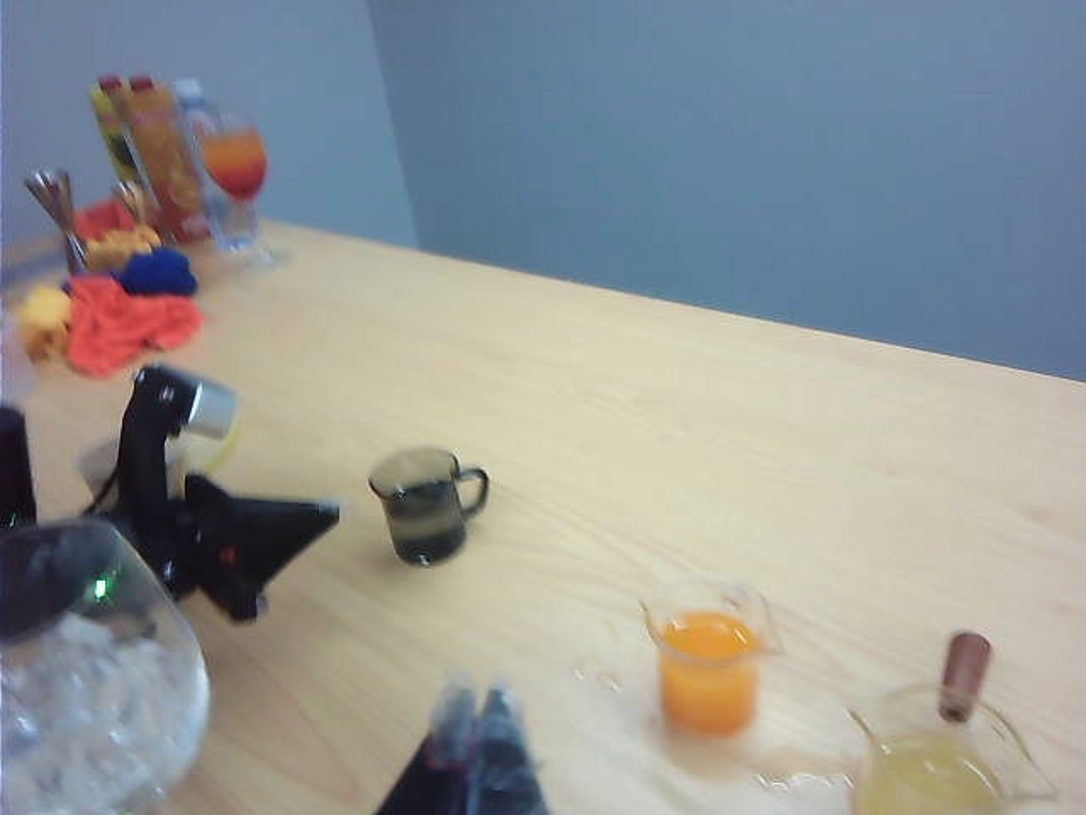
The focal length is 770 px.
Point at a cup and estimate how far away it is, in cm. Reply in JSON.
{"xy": [426, 506], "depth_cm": 49.6}
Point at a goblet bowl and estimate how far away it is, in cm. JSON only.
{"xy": [85, 681], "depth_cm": 24.8}
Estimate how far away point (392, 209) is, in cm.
242.4
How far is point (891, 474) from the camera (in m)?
0.543
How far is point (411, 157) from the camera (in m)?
2.357
